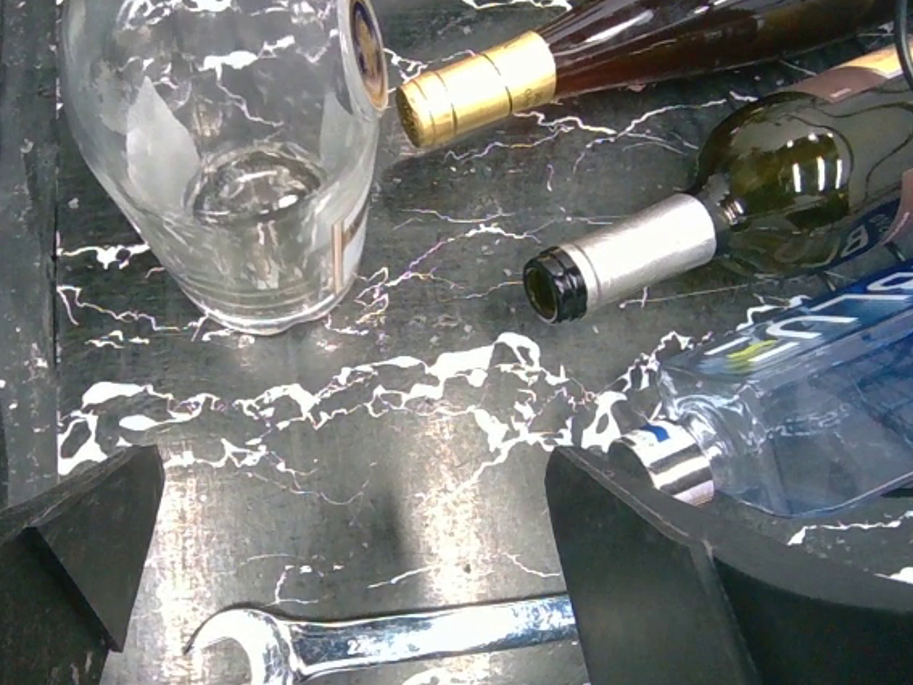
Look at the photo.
Query: Need to know: does aligning with the blue-labelled bottle @ (855,394) require a leftward move of the jaws?
a: No
b: Yes
Result: a
Query: Hey, is the wrench within 8cm of your fingertips right now?
a: No
b: Yes
Result: a
Query: Lateral offset direction of the silver cap @ (657,452) relative to the TCP: left or right?
a: left
b: right
Result: b
Query: How far from the camera would you say the silver cap @ (657,452) is?
a: 51.5cm
b: 24.6cm
Result: b
Query: Estimate how far the gold-capped dark bottle @ (660,28) sits to the left or right of the gripper tips.
a: left: 13.0cm
b: right: 13.0cm
Result: b
